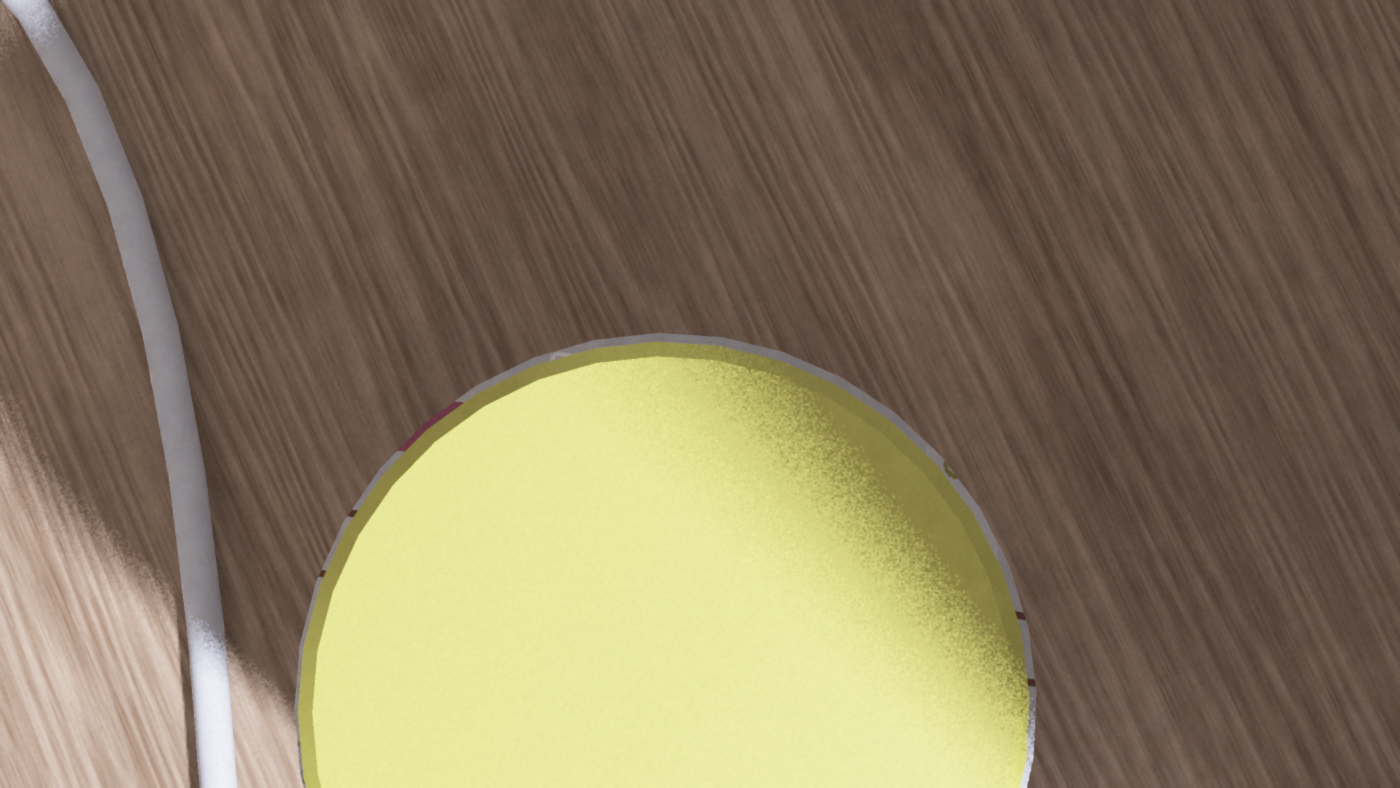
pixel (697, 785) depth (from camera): 24.6 cm.
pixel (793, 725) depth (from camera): 24.7 cm.
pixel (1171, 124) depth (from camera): 37.7 cm.
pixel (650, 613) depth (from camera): 24.9 cm.
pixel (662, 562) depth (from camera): 24.9 cm.
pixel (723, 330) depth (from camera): 37.2 cm.
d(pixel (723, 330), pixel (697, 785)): 13.7 cm.
